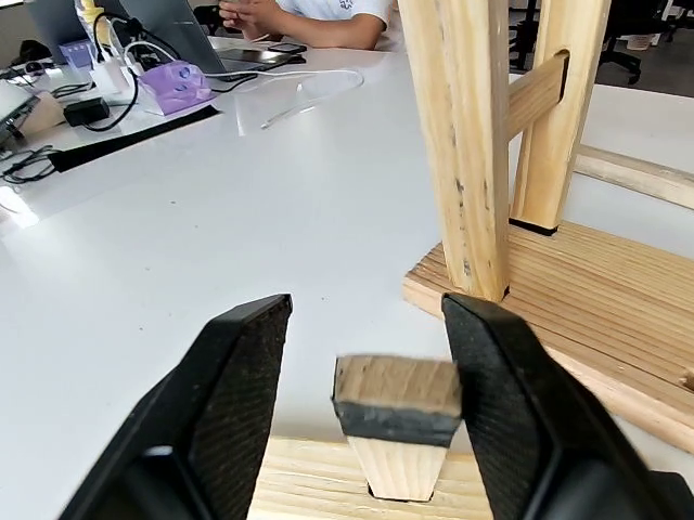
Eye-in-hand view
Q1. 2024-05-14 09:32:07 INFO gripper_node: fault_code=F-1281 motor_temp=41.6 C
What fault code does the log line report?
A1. The log line reports fault code F-1281.

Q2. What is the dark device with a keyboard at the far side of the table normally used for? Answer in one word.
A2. Computing

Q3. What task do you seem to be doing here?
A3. Assembling a wooden structure

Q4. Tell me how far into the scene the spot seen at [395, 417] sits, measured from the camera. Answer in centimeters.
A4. ~7.8 centimeters

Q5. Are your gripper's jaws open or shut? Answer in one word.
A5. Open

